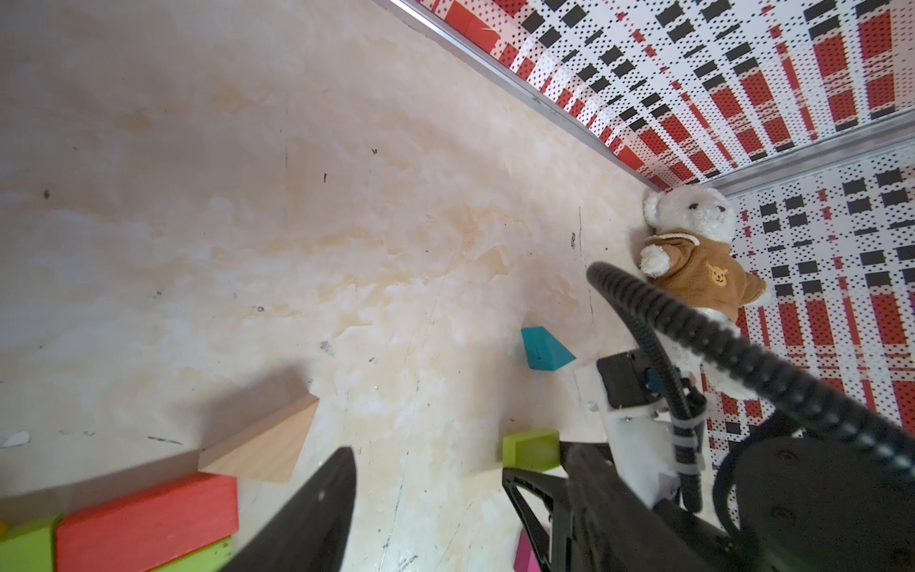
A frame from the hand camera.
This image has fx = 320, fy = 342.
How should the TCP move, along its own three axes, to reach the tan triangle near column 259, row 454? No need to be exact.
Left by 10cm, then down by 5cm, then forward by 4cm
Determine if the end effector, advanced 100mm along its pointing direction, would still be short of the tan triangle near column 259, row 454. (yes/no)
No
